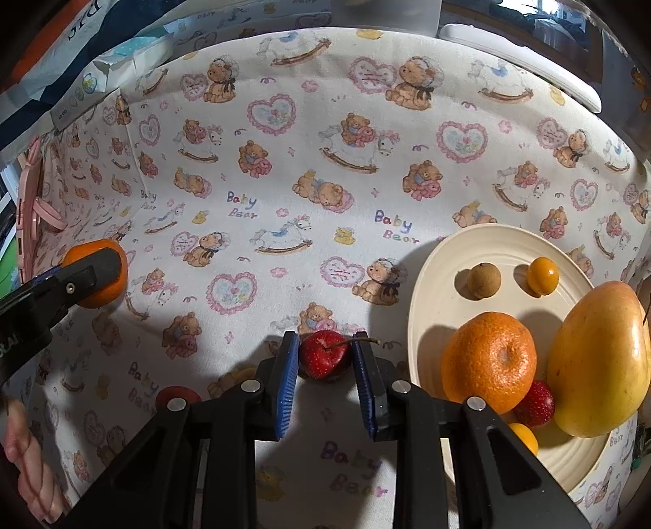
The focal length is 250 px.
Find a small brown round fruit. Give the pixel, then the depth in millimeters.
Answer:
(482, 281), 133 millimeters

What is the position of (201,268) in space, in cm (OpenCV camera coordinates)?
(-9.2, -0.5, 16.9)

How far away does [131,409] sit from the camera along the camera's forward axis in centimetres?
10.3

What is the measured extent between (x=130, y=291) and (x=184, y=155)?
130 millimetres

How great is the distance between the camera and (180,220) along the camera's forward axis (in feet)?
0.671

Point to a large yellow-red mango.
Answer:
(602,362)

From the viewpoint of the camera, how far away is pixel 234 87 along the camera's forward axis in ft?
0.435

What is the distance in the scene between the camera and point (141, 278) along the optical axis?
0.538 ft

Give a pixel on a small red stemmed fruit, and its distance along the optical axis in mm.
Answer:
(324,360), 107 mm

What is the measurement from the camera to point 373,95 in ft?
0.412

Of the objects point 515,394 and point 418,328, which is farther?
point 418,328

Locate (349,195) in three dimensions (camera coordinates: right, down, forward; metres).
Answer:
(0.019, -0.062, 0.190)

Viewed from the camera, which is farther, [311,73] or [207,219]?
[207,219]

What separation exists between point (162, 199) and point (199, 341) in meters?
0.185

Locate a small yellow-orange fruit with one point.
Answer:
[542,275]

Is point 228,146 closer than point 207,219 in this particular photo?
Yes

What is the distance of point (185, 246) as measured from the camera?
0.601ft

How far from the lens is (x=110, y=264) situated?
0.097 m

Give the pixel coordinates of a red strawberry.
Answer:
[535,403]

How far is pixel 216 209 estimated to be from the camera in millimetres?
210

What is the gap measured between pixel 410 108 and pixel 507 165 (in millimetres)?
82

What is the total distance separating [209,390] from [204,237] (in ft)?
0.403

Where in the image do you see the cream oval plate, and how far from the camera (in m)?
(431, 309), 0.134 m
